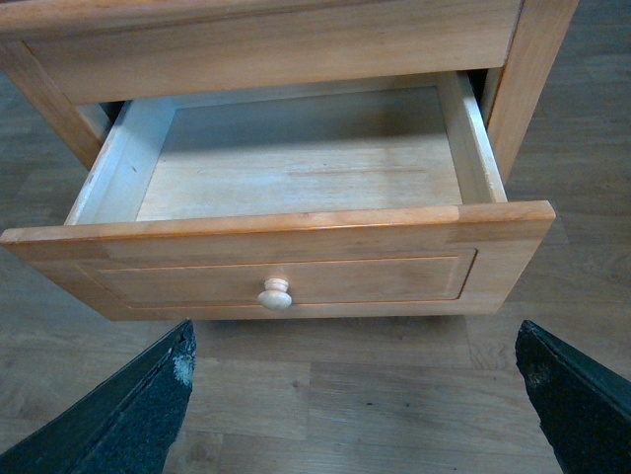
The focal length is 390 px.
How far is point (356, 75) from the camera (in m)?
0.312
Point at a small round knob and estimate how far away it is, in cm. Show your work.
Pixel: (274, 292)
Edge pixels: (275, 278), (275, 309)
Span in pixels = 309 - 278 = 31 px
Real span ~ 2.5 cm
Depth = focal length * real span / span in pixels = 390 * 2.5 / 31 = 31.5 cm
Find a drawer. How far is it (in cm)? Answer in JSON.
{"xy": [297, 248], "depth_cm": 26.3}
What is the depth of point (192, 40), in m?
0.293
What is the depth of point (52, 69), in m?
0.320
